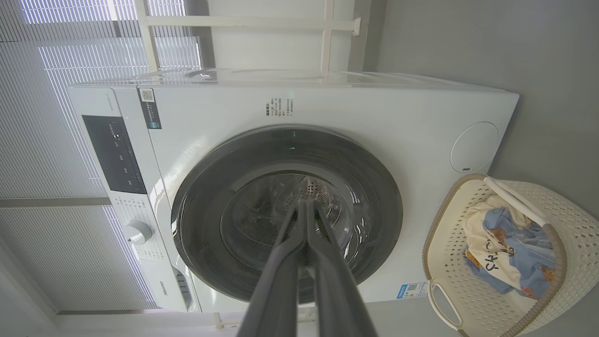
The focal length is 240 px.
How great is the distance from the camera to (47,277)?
1.683 meters

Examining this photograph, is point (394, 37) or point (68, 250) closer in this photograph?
point (394, 37)

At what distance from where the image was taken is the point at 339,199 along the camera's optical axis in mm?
523

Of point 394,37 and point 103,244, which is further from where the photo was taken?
point 103,244

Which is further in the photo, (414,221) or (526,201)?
(414,221)

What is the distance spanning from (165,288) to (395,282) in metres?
0.622

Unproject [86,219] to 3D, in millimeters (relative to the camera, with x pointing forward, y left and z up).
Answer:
(1549, 1461, -345)

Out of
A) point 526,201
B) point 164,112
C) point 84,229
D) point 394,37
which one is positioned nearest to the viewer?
point 526,201

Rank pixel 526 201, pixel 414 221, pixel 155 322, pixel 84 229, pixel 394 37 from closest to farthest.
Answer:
pixel 526 201 → pixel 414 221 → pixel 394 37 → pixel 84 229 → pixel 155 322

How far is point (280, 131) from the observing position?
15.27 inches

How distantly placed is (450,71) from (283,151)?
1.912ft

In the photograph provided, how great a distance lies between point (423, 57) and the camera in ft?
2.640

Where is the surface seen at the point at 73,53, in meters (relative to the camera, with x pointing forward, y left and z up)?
(1.217, 1.178, 0.600)

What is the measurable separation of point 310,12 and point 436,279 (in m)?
1.267

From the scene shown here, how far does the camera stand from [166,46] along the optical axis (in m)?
1.209

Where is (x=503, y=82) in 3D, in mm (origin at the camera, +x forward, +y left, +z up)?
(511, -444, 187)

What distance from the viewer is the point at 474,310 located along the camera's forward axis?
1.488 feet

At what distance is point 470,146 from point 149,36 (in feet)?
4.259

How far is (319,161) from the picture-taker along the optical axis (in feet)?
1.418

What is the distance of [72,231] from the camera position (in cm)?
157.2

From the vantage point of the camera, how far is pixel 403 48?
93.3cm

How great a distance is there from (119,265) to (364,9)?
232.3 centimetres

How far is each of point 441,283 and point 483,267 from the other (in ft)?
0.311
